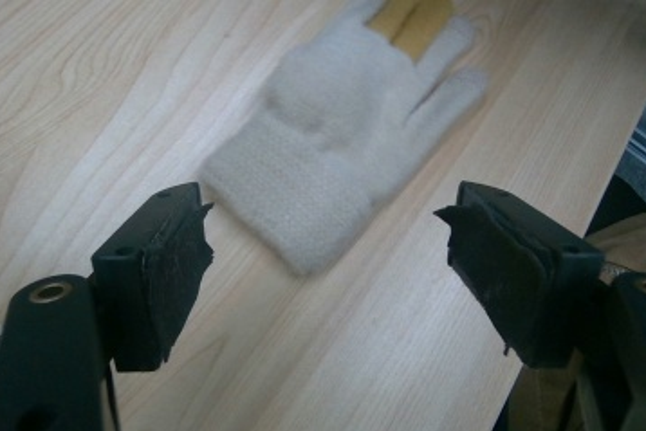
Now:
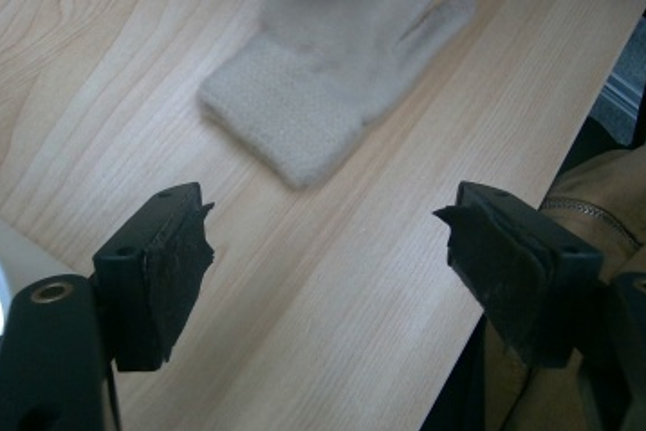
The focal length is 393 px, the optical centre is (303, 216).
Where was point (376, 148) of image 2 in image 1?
[385, 229]
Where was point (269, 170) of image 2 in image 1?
[273, 253]
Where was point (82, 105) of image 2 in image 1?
[78, 182]
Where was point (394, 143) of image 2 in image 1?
[404, 223]
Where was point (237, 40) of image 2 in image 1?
[242, 112]
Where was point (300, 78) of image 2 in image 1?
[307, 158]
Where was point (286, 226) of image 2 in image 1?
[289, 315]
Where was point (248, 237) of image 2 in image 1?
[248, 327]
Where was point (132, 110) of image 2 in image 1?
[131, 188]
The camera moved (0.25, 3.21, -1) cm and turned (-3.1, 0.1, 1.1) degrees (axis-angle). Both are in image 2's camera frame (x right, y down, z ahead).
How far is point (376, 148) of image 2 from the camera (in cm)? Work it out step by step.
Same point in image 1: (385, 229)
Lens distortion: small
With the camera's turn undone = (385, 229) rotated by (3.1, -0.1, -1.1) degrees = (384, 206)
Parallax in y = 206 − 148 = 58 px
Pixels from centre = 206 − 216 = -10 px
Depth = (focal length × move down − pixels from centre × move ahead) / parallax = (393 × 3.21 − (-10) × (-1)) / 58 = (1261.53 − 10) / 58 = 1251.53 / 58 = 21.6 cm
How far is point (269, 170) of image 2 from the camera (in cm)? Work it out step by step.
Same point in image 1: (273, 253)
Lens distortion: small
With the camera's turn undone = (273, 253) rotated by (3.1, -0.1, -1.1) degrees = (273, 232)
Parallax in y = 232 − 170 = 62 px
Pixels from centre = 232 − 216 = 16 px
Depth = (focal length × move down − pixels from centre × move ahead) / parallax = (393 × 3.21 − 16 × (-1)) / 62 = (1261.53 − (-16)) / 62 = 1277.53 / 62 = 20.6 cm
